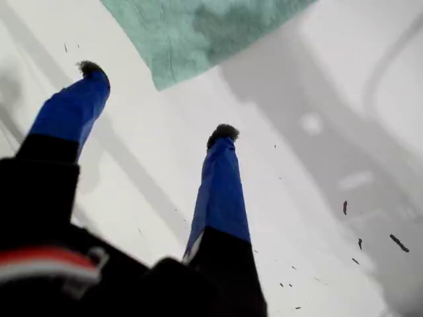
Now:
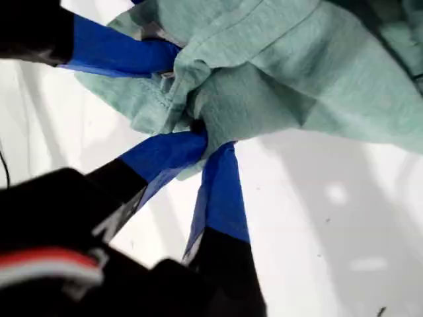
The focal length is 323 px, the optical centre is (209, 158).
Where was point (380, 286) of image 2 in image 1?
[343, 172]
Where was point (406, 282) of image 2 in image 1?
[363, 157]
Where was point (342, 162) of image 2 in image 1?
[267, 64]
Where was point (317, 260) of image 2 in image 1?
[284, 169]
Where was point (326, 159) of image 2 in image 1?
[254, 67]
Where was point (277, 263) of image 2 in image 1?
[254, 187]
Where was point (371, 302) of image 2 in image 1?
[342, 190]
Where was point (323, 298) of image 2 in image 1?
[302, 205]
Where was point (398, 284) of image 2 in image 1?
[356, 162]
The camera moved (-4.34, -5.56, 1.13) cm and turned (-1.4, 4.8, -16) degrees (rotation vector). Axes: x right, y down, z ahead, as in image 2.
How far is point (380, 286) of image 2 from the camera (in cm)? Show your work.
In image 1: (343, 172)
Lens distortion: small
Corrected for the turn = (343, 172) rotated by (1.4, -4.8, 16) degrees = (305, 195)
Disparity in y = 195 - 286 = -91 px
Pixels from centre = 195 - 158 = 37 px
Depth = (focal length * move down - pixels from centre * move ahead) / disparity = (323 * (-5.56) - 37 * 1.13) / (-91) = (-1795.88 - 41.81) / (-91) = -1837.69 / (-91) = 20.2 cm
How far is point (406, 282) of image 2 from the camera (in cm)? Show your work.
In image 1: (363, 157)
Lens distortion: small
Corrected for the turn = (363, 157) rotated by (1.4, -4.8, 16) degrees = (327, 187)
Disparity in y = 187 - 282 = -95 px
Pixels from centre = 187 - 158 = 29 px
Depth = (focal length * move down - pixels from centre * move ahead) / disparity = (323 * (-5.56) - 29 * 1.13) / (-95) = (-1795.88 - 32.77) / (-95) = -1828.65 / (-95) = 19.2 cm
